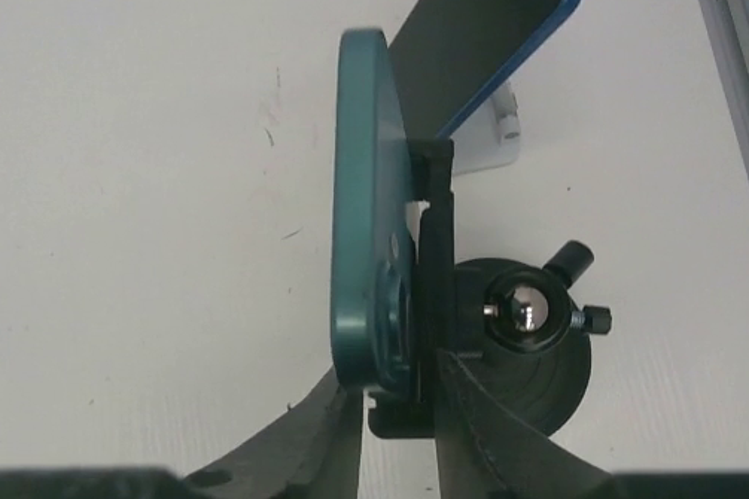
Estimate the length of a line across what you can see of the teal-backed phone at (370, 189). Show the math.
Physical size ≈ 6.8 cm
Endpoints: (369, 28), (372, 386)
Apparent size = √((372 - 369)² + (386 - 28)²) = 358 px
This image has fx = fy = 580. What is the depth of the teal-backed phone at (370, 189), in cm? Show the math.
Distance = focal length · physical size / apparent size = 580 · 6.8 / 358 = 11.0 cm
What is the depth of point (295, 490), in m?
0.067
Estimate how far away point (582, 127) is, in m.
0.364
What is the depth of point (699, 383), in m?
0.331
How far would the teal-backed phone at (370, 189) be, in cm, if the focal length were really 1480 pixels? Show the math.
Distance = focal length · physical size / apparent size = 1480 · 6.8 / 358 = 28.1 cm
